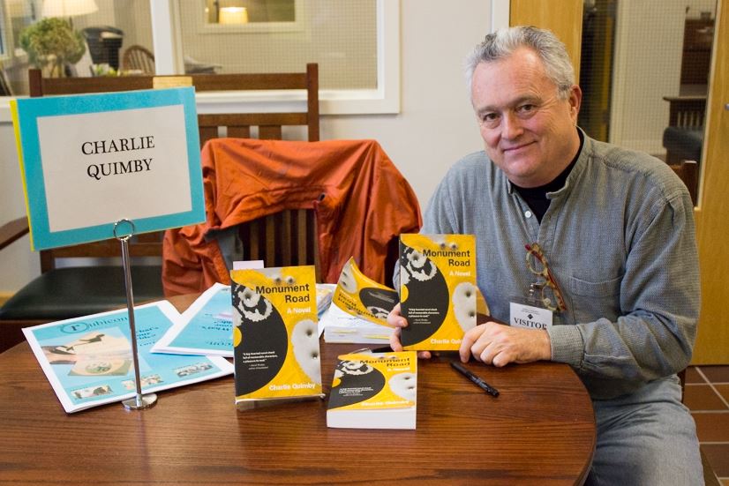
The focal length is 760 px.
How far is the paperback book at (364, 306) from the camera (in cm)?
146.5
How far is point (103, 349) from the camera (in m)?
1.36
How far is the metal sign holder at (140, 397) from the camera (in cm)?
120.4
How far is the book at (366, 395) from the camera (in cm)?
116.5
